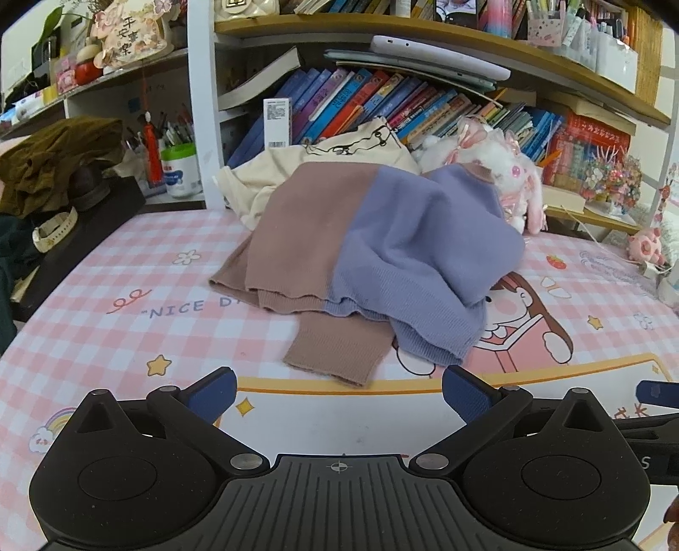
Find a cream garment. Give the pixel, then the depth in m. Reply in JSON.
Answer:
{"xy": [265, 175], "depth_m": 0.455}

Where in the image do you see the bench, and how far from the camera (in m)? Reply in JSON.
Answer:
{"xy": [127, 271], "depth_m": 0.367}

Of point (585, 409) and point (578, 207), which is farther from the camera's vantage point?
point (578, 207)

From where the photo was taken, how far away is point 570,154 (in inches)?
18.47

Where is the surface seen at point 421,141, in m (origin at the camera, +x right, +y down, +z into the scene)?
(0.143, -0.266, 0.503)

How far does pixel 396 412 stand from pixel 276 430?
9.0 centimetres

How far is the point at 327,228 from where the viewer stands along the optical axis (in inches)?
13.99

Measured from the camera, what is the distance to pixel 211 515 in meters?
0.04

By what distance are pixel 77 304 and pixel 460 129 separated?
0.59m

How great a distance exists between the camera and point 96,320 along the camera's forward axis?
0.949 ft

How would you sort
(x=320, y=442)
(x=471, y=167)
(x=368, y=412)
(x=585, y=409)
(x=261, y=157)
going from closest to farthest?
(x=585, y=409) < (x=320, y=442) < (x=368, y=412) < (x=471, y=167) < (x=261, y=157)

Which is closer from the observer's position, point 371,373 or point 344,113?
point 371,373

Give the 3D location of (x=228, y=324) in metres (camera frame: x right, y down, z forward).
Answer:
(-0.111, 0.031, 0.297)

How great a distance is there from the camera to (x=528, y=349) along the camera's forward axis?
27.5 centimetres

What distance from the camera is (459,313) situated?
0.936ft

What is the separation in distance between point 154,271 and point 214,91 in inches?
11.65

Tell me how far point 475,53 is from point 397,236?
1.389ft

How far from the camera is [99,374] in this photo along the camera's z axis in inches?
9.15

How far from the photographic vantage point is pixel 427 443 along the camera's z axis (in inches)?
8.00
